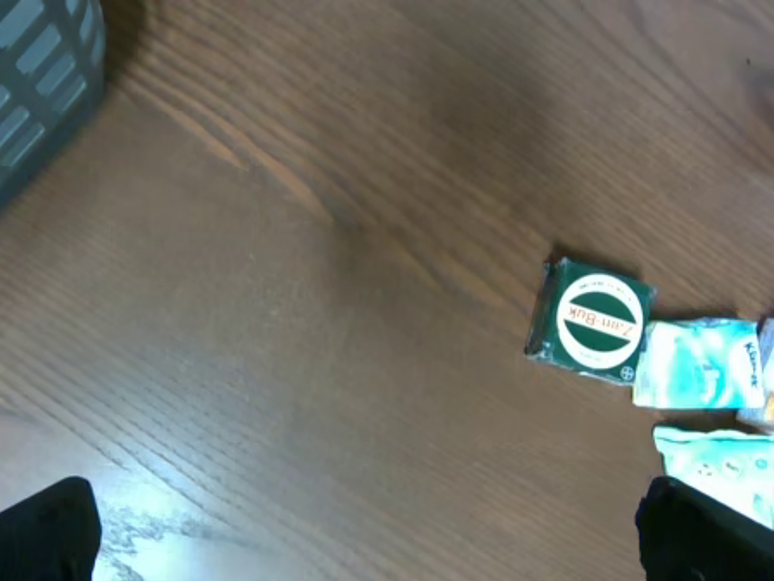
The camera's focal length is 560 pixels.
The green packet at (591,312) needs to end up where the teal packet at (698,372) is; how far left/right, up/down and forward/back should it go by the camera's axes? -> right by 2.6 inches, then down by 1.4 inches, then forward by 0.1 inches
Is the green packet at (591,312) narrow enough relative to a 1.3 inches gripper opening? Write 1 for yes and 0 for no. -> 0
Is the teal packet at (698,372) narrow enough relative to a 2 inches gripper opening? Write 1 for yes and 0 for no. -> 0
